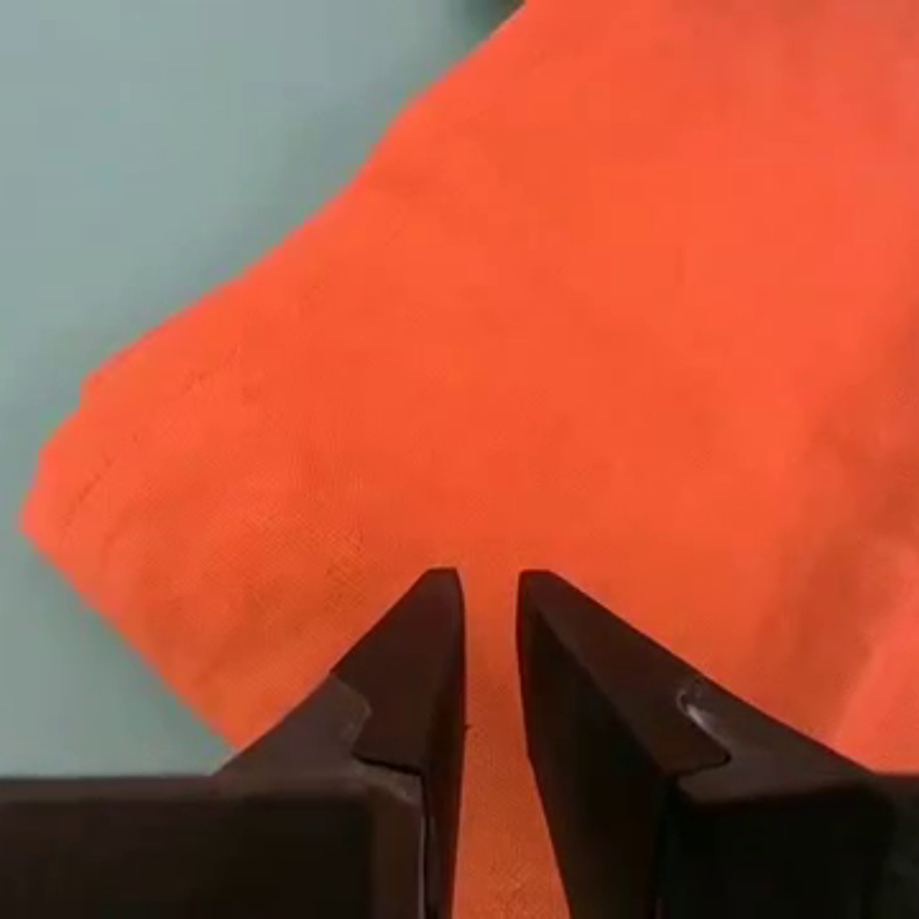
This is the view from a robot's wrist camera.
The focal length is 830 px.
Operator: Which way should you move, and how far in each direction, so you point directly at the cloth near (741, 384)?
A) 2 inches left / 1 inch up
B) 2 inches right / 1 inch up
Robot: B)
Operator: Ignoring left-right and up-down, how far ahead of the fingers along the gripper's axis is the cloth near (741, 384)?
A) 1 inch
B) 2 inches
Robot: B)
